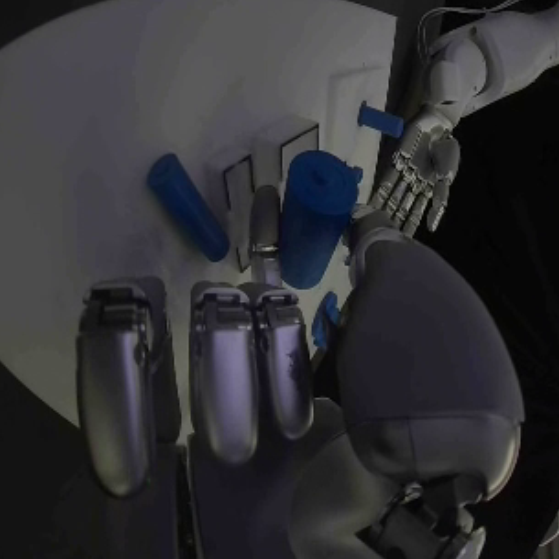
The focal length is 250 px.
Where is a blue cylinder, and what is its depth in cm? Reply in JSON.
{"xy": [167, 176], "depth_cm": 8.3}
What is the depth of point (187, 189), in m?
0.092
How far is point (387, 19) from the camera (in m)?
0.230
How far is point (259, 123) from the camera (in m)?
0.134
